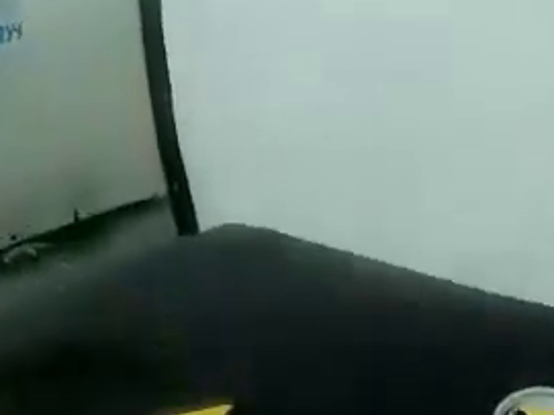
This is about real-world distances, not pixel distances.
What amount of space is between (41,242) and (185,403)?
733 millimetres

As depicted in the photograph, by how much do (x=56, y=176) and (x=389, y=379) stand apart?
2.862 ft

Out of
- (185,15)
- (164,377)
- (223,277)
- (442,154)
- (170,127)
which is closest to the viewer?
(164,377)

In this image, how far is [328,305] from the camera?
481 mm

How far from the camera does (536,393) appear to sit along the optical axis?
241 mm

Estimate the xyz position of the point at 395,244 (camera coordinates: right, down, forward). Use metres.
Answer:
(0.153, 0.048, 0.543)

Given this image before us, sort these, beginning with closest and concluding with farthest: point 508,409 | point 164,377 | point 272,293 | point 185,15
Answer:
point 508,409
point 164,377
point 272,293
point 185,15

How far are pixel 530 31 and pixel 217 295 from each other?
1.596 ft

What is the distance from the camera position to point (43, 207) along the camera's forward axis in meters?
0.91

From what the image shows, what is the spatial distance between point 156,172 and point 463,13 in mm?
845

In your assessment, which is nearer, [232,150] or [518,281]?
[518,281]

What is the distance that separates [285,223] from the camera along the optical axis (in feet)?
2.45

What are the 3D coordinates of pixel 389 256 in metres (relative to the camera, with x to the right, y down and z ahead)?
(0.149, 0.066, 0.557)

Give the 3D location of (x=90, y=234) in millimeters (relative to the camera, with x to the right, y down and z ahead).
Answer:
(-456, 61, 975)

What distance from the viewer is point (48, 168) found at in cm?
89.9

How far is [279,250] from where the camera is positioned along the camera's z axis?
694 mm

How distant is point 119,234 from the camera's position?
3.336 ft

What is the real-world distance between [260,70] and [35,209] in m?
0.62

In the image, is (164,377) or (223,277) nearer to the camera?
(164,377)

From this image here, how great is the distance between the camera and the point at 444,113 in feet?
1.40

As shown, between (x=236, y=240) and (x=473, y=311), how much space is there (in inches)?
18.92

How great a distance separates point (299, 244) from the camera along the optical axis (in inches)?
27.52

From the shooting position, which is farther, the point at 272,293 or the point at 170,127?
the point at 170,127
